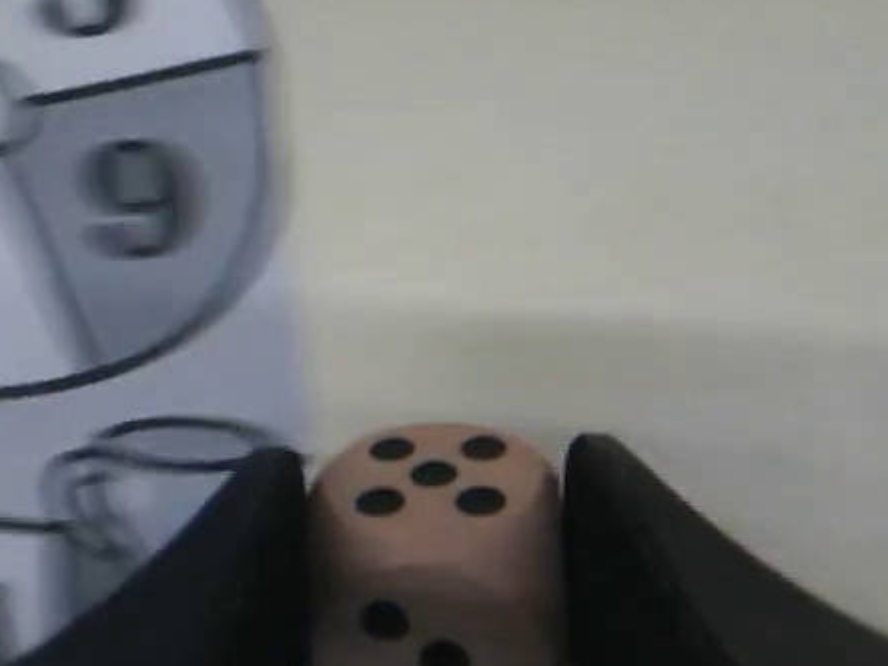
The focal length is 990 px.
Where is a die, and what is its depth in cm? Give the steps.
Location: (435, 576)
Edge pixels: (314, 589), (562, 584)
Span in pixels = sqrt((562 - 314)**2 + (589 - 584)**2) = 248 px
Actual span ~ 2.8 cm
Depth = focal length * actual span / span in pixels = 990 * 2.8 / 248 = 11.2 cm
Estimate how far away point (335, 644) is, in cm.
11.1
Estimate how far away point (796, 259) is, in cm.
16.3
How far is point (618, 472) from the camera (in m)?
0.105
